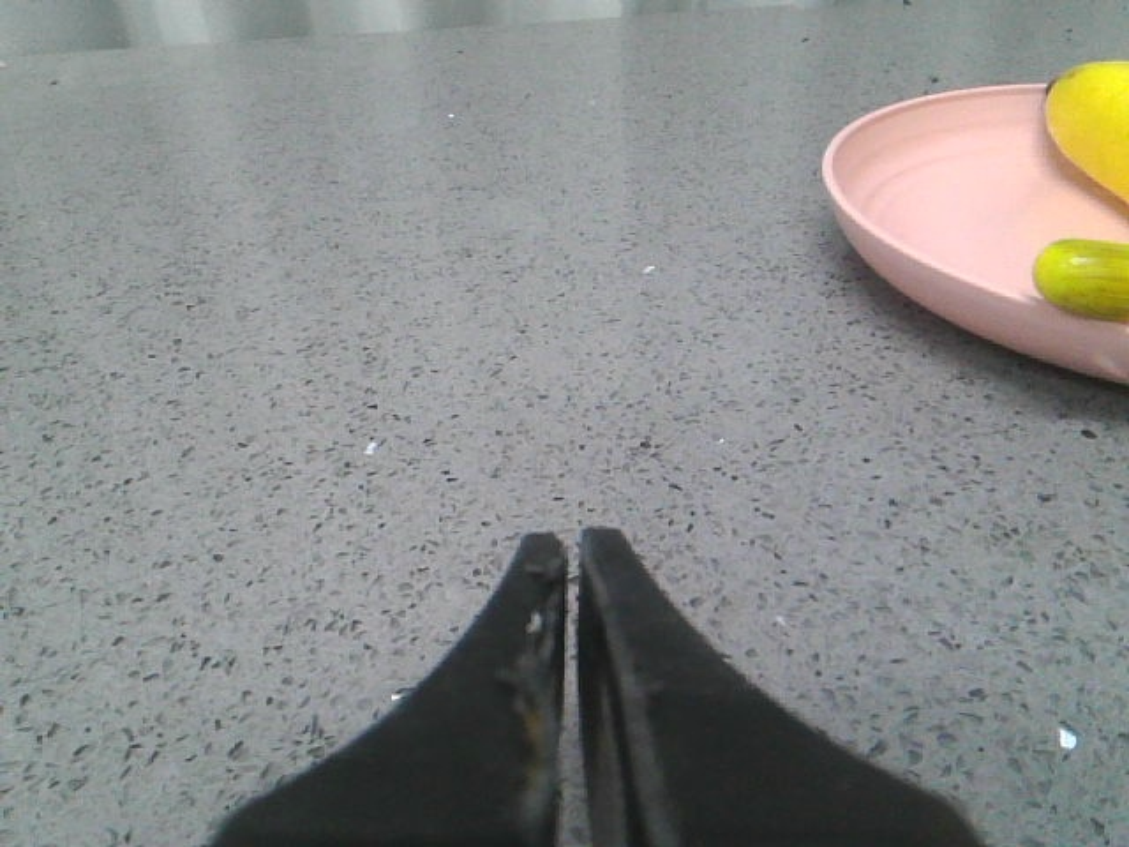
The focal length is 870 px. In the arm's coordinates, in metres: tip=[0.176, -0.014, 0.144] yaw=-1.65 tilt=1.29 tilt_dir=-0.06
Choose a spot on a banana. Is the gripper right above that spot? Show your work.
Banana: pixel (1091, 124)
Going straight down, the gripper lands at: (565, 802)
Offset right in the picture ≈ 0.185 m
Offset up in the picture ≈ 0.228 m
Picture right, in the arm's axes = (cos(yaw), sin(yaw)) = (cos(-1.65), sin(-1.65)) = (-0.079, -0.997)
Picture up, in the arm's axes = (-sin(yaw), cos(yaw)) = (0.997, -0.079)
Move = offset right × picture right + offset up × picture up = 0.185 × (-0.079, -0.997) + 0.228 × (0.997, -0.079) = (0.213, -0.202) m
Goal = tip + move = (0.176, -0.014) + (0.213, -0.202) = (0.389, -0.216) m
Length of the move = √(0.213² + (-0.202)²) = 0.294 m
Lined up (within 0.02 m)? 0.294 ≥ 0.02, so no
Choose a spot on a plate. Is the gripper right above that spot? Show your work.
Plate: pixel (937, 202)
Going straight down, the gripper lands at: (565, 802)
Offset right in the picture ≈ 0.134 m
Offset up in the picture ≈ 0.219 m
Picture right, in the arm's axes = (cos(yaw), sin(yaw)) = (cos(-1.65), sin(-1.65)) = (-0.079, -0.997)
Picture up, in the arm's axes = (-sin(yaw), cos(yaw)) = (0.997, -0.079)
Move = offset right × picture right + offset up × picture up = 0.134 × (-0.079, -0.997) + 0.219 × (0.997, -0.079) = (0.208, -0.151) m
Goal = tip + move = (0.176, -0.014) + (0.208, -0.151) = (0.384, -0.165) m
Length of the move = √(0.208² + (-0.151)²) = 0.257 m
Lined up (within 0.02 m)? 0.257 ≥ 0.02, so no
